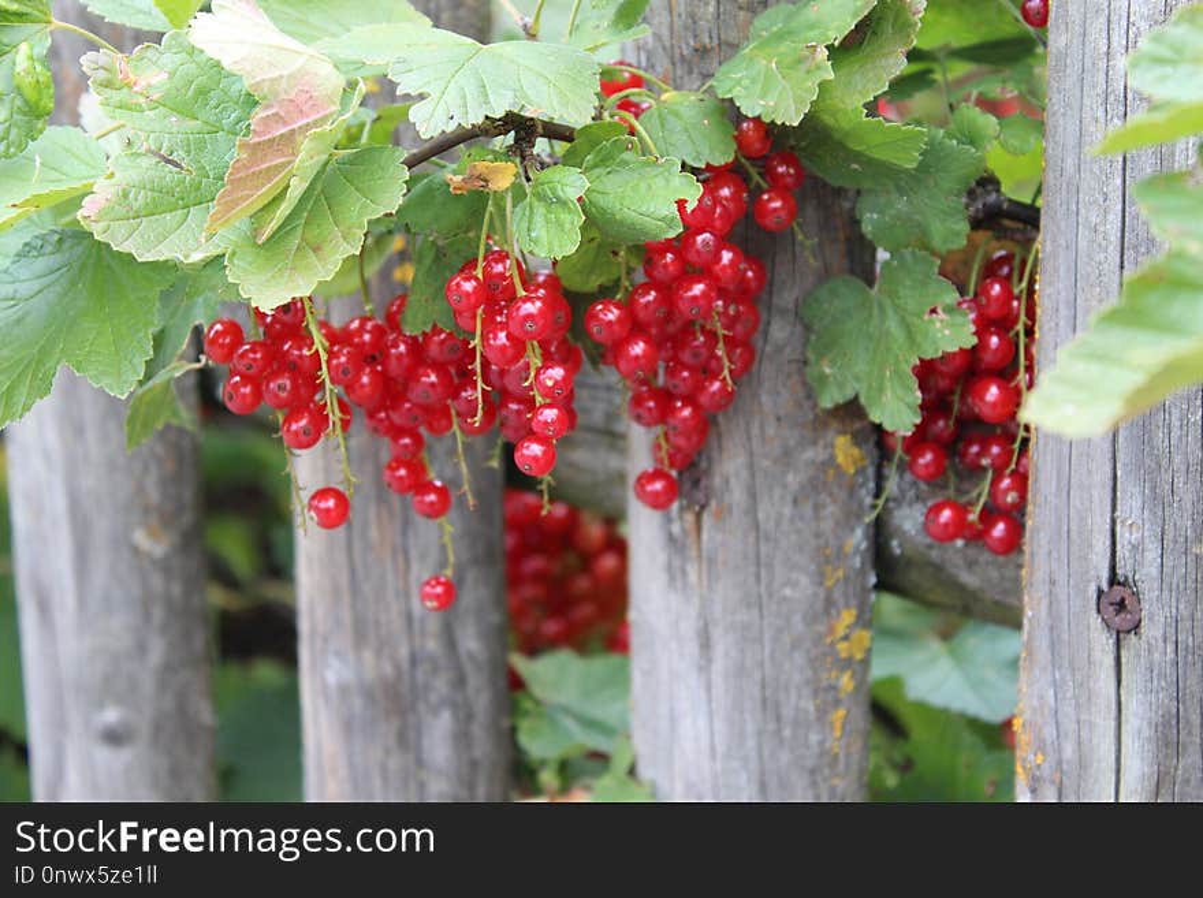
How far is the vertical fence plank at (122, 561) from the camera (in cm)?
146.4
